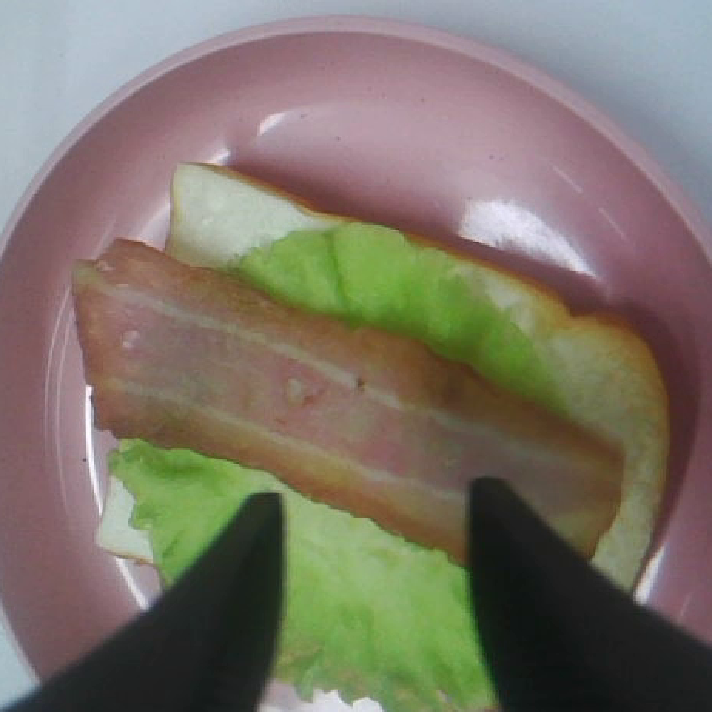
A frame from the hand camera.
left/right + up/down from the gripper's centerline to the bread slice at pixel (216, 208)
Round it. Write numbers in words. left three centimetres / up three centimetres
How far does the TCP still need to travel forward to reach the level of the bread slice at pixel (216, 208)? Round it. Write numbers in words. nine centimetres
